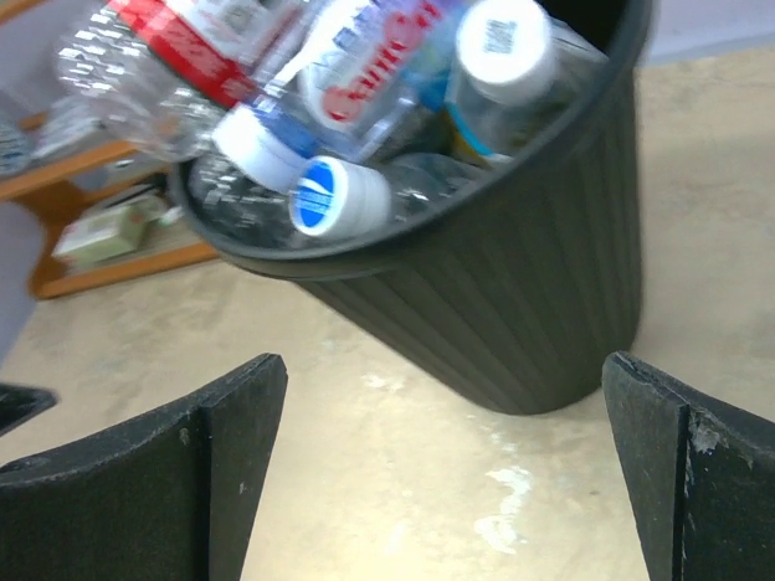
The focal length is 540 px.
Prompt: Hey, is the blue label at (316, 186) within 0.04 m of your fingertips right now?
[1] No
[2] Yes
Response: 1

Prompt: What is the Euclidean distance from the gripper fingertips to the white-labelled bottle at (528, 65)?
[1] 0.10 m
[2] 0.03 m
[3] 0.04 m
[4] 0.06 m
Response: 1

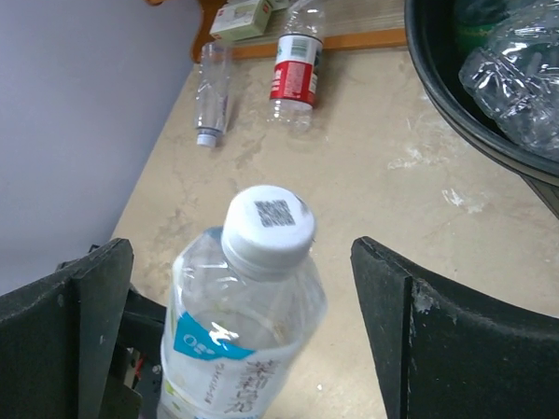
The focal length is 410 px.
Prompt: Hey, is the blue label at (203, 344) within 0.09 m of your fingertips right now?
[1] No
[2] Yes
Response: 2

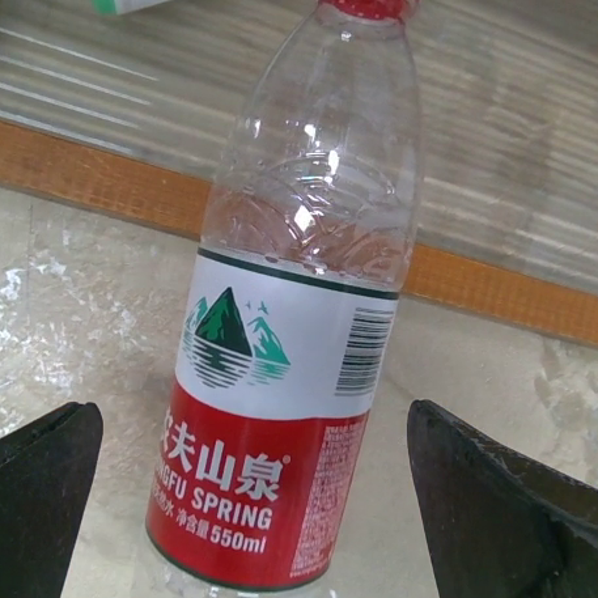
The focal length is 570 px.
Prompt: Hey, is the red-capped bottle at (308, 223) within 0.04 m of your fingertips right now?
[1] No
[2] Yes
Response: 1

